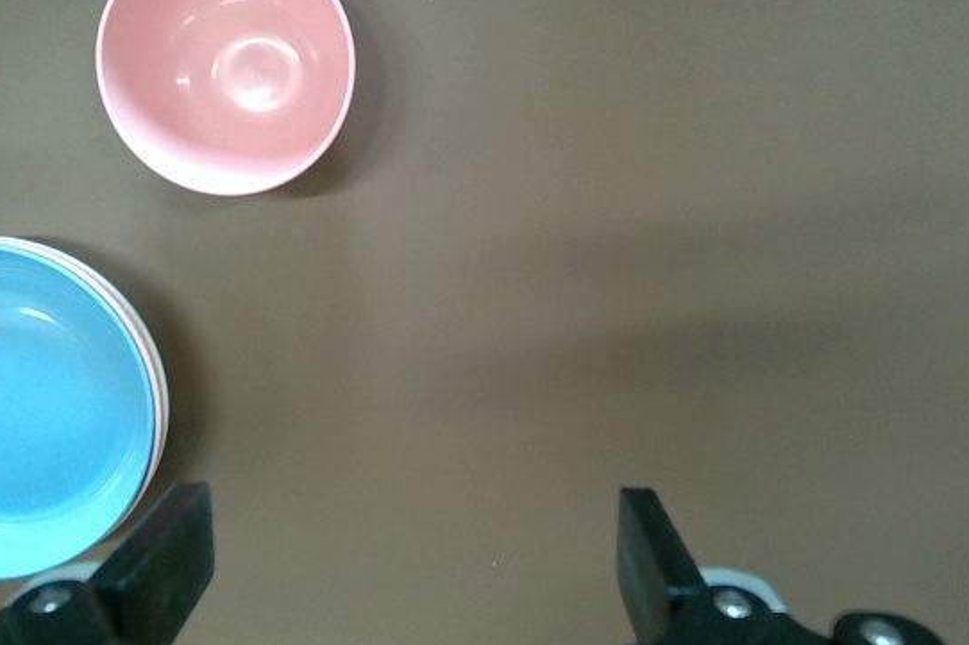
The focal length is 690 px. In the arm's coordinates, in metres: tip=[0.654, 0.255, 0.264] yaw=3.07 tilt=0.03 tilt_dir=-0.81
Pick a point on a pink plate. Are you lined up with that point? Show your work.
Pink plate: pixel (226, 54)
Where the gripper would land: (455, 307)
Error right in the picture ≈ -0.129 m
Error up in the picture ≈ 0.152 m
Picture right, in the arm's axes = (cos(yaw), sin(yaw)) = (cos(3.07), sin(3.07)) = (-0.997, 0.072)
Picture up, in the arm's axes = (-sin(yaw), cos(yaw)) = (-0.072, -0.997)
Move = error right × picture right + error up × picture up = -0.129 × (-0.997, 0.072) + 0.152 × (-0.072, -0.997) = (0.118, -0.161) m
Goal = tip + move = (0.654, 0.255) + (0.118, -0.161) = (0.772, 0.094) m
Distance to move = √(0.118² + (-0.161)²) = 0.200 m
Lined up (within 0.02 m)? 0.200 ≥ 0.02, so no
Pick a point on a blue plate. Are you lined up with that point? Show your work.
Blue plate: pixel (24, 415)
Where the gripper would land: (455, 307)
Error right in the picture ≈ -0.271 m
Error up in the picture ≈ -0.064 m
Picture right, in the arm's axes = (cos(yaw), sin(yaw)) = (cos(3.07), sin(3.07)) = (-0.997, 0.072)
Picture up, in the arm's axes = (-sin(yaw), cos(yaw)) = (-0.072, -0.997)
Move = error right × picture right + error up × picture up = -0.271 × (-0.997, 0.072) + (-0.064) × (-0.072, -0.997) = (0.275, 0.044) m
Goal = tip + move = (0.654, 0.255) + (0.275, 0.044) = (0.929, 0.299) m
Distance to move = √(0.275² + 0.044²) = 0.278 m
Lined up (within 0.02 m)? 0.278 ≥ 0.02, so no
